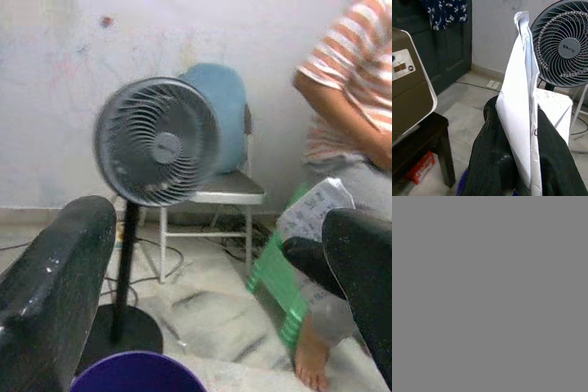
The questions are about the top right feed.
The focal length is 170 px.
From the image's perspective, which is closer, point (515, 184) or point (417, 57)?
point (515, 184)

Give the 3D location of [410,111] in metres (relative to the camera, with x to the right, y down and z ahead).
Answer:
(-0.180, 0.031, 0.392)

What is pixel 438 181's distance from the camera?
2.674 ft

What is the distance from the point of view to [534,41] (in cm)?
50.9

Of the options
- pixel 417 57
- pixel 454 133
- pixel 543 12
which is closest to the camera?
pixel 417 57

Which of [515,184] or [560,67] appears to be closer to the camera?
[515,184]

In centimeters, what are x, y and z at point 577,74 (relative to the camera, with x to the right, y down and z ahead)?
(27.4, -7.3, 50.4)

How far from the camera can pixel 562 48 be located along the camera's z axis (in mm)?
482

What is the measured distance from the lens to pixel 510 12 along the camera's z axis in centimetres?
120.5

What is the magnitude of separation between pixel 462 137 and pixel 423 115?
1.953 ft

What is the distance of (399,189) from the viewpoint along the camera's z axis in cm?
77.6

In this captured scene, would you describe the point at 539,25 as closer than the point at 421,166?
Yes

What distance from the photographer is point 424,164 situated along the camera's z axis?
30.87 inches

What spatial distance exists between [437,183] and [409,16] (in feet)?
2.777

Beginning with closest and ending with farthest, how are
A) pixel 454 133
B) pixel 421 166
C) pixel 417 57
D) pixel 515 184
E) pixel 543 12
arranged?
pixel 515 184, pixel 417 57, pixel 543 12, pixel 421 166, pixel 454 133

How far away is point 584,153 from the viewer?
0.948 metres

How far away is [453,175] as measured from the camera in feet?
2.508

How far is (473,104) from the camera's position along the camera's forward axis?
1225mm

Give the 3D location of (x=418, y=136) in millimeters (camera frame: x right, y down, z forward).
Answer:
(-203, 108, 485)

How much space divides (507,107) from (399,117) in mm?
370

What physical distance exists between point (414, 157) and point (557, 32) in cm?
53.3

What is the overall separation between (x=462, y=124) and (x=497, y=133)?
3.392ft

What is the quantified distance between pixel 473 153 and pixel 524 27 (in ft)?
0.188
